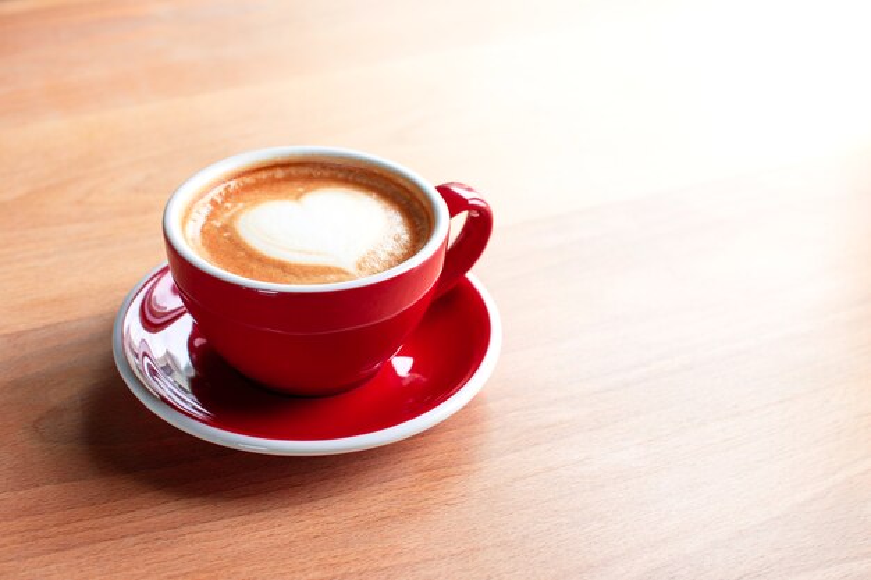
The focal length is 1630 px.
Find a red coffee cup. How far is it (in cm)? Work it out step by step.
Pixel: (322, 313)
Opposite edges: (191, 313), (483, 249)
Apparent size = sqrt((483 - 191)^2 + (313 - 249)^2) = 299 px
Real size ≈ 10.7 cm
Depth = focal length * real size / apparent size = 1630 * 10.7 / 299 = 58.3 cm
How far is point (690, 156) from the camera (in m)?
0.799
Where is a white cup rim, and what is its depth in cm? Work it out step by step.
Pixel: (283, 156)
Opposite edges: (163, 212), (450, 217)
Apparent size = sqrt((450 - 163)^2 + (217 - 212)^2) = 287 px
Real size ≈ 10.9 cm
Depth = focal length * real size / apparent size = 1630 * 10.9 / 287 = 61.9 cm
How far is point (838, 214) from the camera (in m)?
0.751
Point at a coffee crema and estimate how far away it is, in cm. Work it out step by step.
Pixel: (308, 223)
Opposite edges: (182, 223), (430, 223)
Apparent size = 430 - 182 = 248 px
Real size ≈ 9.3 cm
Depth = focal length * real size / apparent size = 1630 * 9.3 / 248 = 61.1 cm
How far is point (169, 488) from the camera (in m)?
0.567
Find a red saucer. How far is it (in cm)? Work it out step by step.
Pixel: (290, 419)
Opposite edges: (120, 372), (487, 377)
Apparent size = sqrt((487 - 120)^2 + (377 - 372)^2) = 367 px
Real size ≈ 13.7 cm
Depth = focal length * real size / apparent size = 1630 * 13.7 / 367 = 60.8 cm
